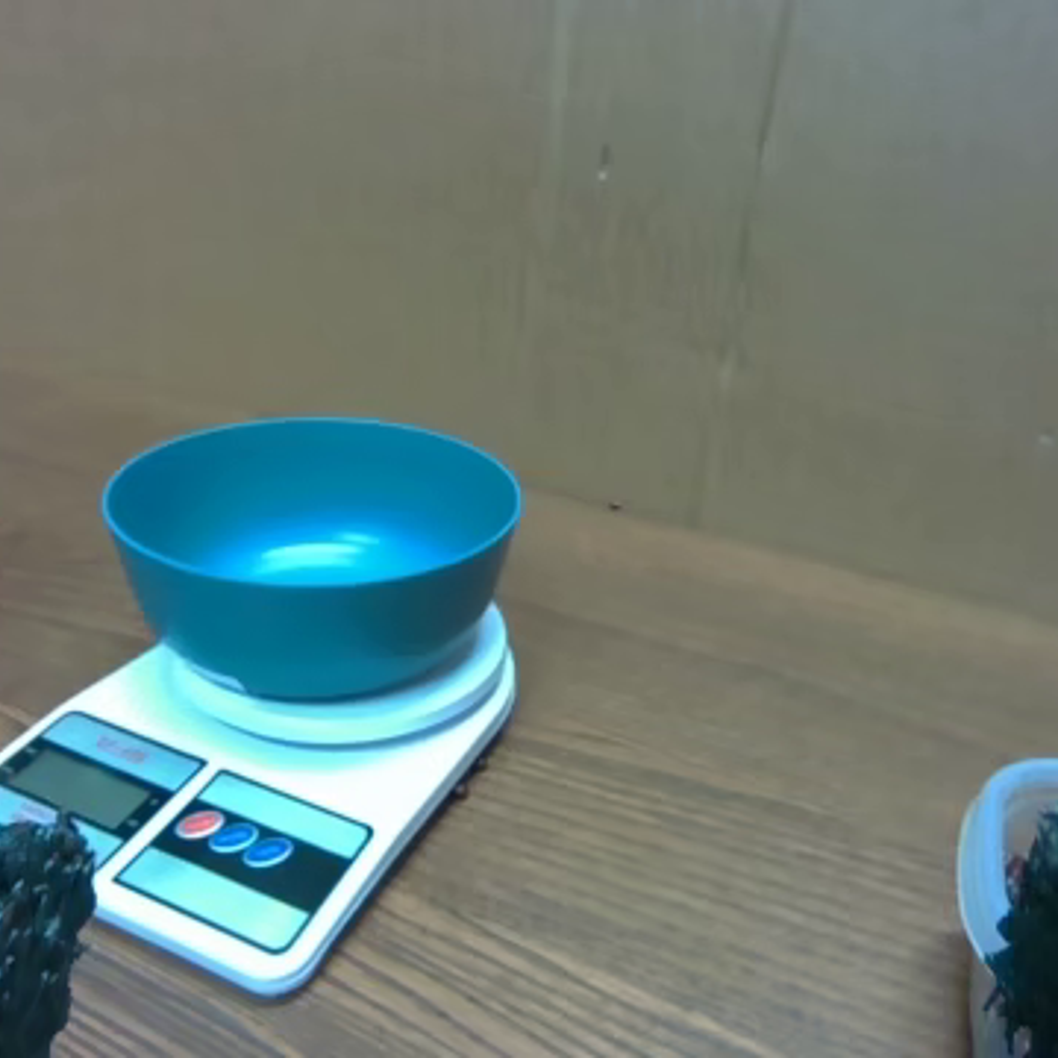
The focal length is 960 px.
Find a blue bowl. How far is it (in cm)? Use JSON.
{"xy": [310, 530], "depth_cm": 46.0}
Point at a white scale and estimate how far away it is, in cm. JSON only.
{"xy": [251, 803], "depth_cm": 34.0}
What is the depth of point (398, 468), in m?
0.459
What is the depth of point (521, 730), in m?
0.428
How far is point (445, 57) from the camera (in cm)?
62.2
